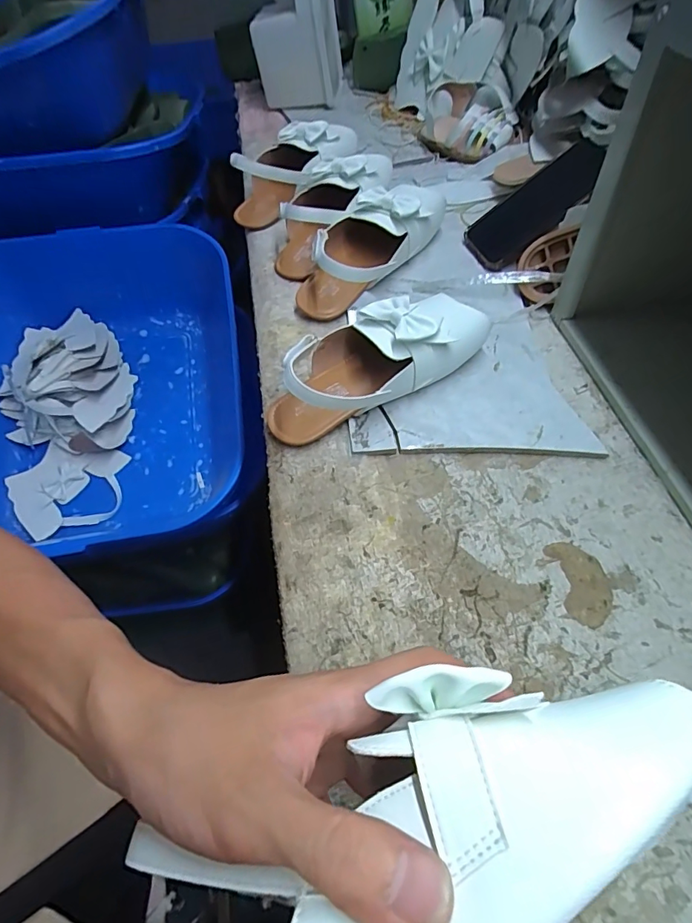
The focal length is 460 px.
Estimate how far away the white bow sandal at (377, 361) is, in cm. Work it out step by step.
Opposite edges: (266, 422), (487, 317)
True span ≈ 21.6 cm
Span in pixels = √((487 - 266)² + (422 - 317)²) = 245 px
Depth = focal length · true span / span in pixels = 460 · 21.6 / 245 = 40.6 cm
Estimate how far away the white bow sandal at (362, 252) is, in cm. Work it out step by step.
Opposite edges: (295, 309), (440, 192)
True span ≈ 19.8 cm
Span in pixels = √((440 - 295)² + (309 - 192)²) = 186 px
Depth = focal length · true span / span in pixels = 460 · 19.8 / 186 = 49.0 cm
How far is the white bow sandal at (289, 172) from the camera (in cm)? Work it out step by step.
Opposite edges: (239, 225), (349, 127)
True span ≈ 19.1 cm
Span in pixels = √((349 - 239)² + (225 - 127)²) = 147 px
Depth = focal length · true span / span in pixels = 460 · 19.1 / 147 = 59.8 cm
